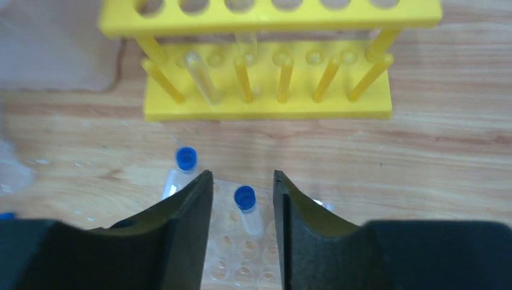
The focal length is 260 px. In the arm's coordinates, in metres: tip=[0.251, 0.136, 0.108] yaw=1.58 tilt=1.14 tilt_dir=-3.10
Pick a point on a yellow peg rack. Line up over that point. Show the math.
Yellow peg rack: at (244, 81)
Going straight down, the gripper lands at: (255, 191)
Error right in the image ~ -0.003 m
Error up in the image ~ 0.077 m
Image right, in the arm's axes = (cos(yaw), sin(yaw)) = (cos(1.58), sin(1.58)) = (-0.009, 1.000)
Image up, in the arm's axes = (-sin(yaw), cos(yaw)) = (-1.000, -0.009)
Move = error right * image right + error up * image up = -0.003 * (-0.009, 1.000) + 0.077 * (-1.000, -0.009) = (-0.077, -0.004) m
Target = tip + move = (0.251, 0.136) + (-0.077, -0.004) = (0.174, 0.132) m
Length of the move = sqrt((-0.077)**2 + (-0.004)**2) = 0.077 m
Already lined up (within 0.02 m)? 0.077 >= 0.02, so no
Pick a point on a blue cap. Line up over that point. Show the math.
Blue cap: at (185, 153)
Going straight down, the gripper lands at: (255, 191)
Error right in the image ~ -0.036 m
Error up in the image ~ 0.015 m
Image right, in the arm's axes = (cos(yaw), sin(yaw)) = (cos(1.58), sin(1.58)) = (-0.009, 1.000)
Image up, in the arm's axes = (-sin(yaw), cos(yaw)) = (-1.000, -0.009)
Move = error right * image right + error up * image up = -0.036 * (-0.009, 1.000) + 0.015 * (-1.000, -0.009) = (-0.015, -0.036) m
Target = tip + move = (0.251, 0.136) + (-0.015, -0.036) = (0.236, 0.100) m
Length of the move = sqrt((-0.015)**2 + (-0.036)**2) = 0.039 m
Already lined up (within 0.02 m)? 0.039 >= 0.02, so no
